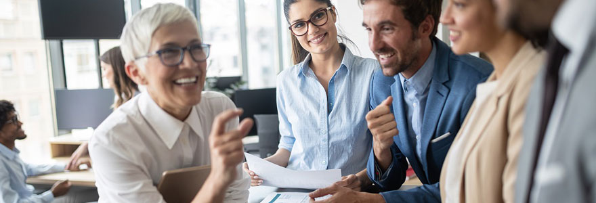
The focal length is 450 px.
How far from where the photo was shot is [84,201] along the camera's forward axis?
11.5 ft

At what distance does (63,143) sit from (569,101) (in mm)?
4248

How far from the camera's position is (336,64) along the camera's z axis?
7.13 ft

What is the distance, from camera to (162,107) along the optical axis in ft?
4.51

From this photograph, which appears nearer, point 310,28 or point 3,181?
point 310,28

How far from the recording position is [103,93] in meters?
3.99

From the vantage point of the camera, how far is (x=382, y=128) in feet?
4.76

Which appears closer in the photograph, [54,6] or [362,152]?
[362,152]

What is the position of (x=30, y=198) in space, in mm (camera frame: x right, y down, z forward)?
(-1802, 655, 3014)

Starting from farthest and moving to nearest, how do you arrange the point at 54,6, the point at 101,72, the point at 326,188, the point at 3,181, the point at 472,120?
the point at 101,72, the point at 54,6, the point at 3,181, the point at 326,188, the point at 472,120

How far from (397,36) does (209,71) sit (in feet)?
17.4

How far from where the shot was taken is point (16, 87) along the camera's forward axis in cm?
405

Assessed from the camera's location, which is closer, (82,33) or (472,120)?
(472,120)

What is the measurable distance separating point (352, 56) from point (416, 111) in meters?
0.61

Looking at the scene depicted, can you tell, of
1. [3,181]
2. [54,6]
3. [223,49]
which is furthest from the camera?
[223,49]

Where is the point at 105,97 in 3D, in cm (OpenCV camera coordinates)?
(-172, -4, 399)

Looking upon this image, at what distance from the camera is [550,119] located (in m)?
0.73

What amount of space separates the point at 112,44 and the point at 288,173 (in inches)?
158

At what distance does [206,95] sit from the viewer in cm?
155

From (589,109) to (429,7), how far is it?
1.08m

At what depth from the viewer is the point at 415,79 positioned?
163cm

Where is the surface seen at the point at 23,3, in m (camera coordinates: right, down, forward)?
(-2.53, -0.90, 4.11)

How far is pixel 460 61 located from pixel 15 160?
298 cm
